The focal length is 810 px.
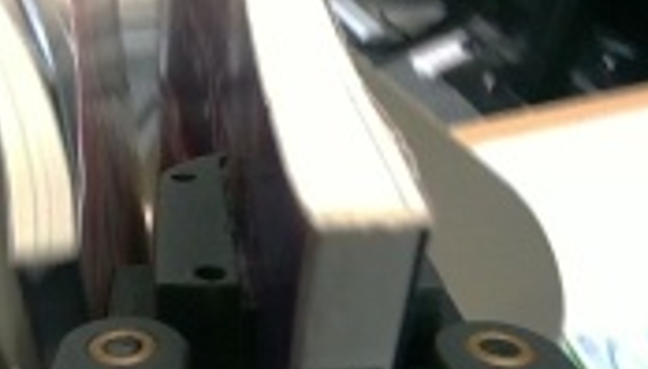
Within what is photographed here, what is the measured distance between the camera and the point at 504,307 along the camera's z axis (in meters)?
0.27

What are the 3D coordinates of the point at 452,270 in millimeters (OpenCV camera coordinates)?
(43, 30, 283)

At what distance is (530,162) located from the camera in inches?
22.95

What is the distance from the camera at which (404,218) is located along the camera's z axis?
0.06 m

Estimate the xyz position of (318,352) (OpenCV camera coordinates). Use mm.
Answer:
(-1, 14, 66)

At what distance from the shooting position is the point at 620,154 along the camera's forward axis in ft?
2.00

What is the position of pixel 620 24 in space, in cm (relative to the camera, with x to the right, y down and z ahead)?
(64.8, -35.3, 193.1)

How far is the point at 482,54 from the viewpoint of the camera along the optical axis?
6.855ft

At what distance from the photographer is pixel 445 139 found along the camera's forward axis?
27.4 cm

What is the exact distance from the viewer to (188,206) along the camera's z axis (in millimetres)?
95

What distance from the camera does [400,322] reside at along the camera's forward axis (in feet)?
0.22

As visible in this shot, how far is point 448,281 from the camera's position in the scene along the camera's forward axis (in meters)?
0.29

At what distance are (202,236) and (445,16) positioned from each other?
7.231ft
